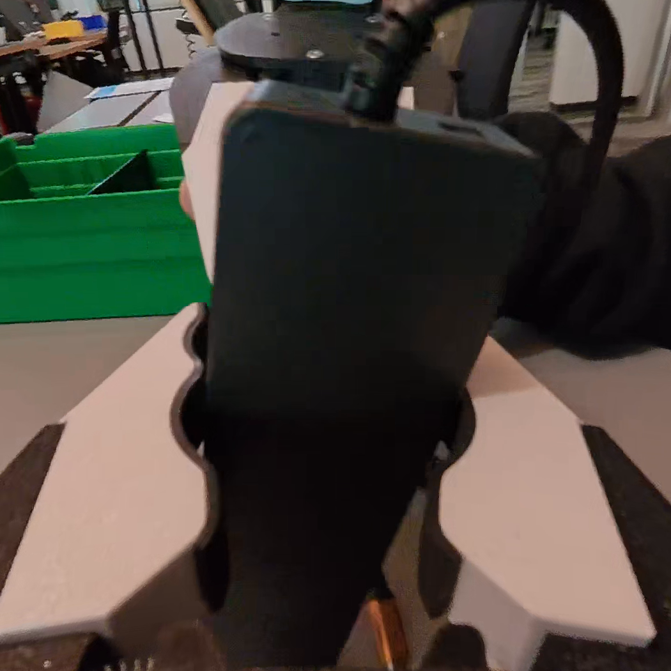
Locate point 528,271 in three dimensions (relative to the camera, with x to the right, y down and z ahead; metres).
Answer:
(0.112, -0.036, 0.306)

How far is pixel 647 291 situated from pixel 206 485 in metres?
0.308

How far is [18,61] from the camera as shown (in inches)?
124.29

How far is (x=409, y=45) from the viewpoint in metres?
0.072

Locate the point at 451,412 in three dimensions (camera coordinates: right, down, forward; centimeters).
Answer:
(2.2, 1.5, 10.0)

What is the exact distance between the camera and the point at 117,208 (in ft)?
1.142

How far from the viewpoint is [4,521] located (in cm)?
7.2

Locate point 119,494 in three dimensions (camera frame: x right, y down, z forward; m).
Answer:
(-0.033, 0.024, 0.077)

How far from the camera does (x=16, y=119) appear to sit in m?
3.682

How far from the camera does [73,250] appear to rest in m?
0.371

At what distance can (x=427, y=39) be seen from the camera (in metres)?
0.073

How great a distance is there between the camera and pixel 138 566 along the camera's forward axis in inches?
2.59

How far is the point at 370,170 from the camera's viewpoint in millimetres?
75
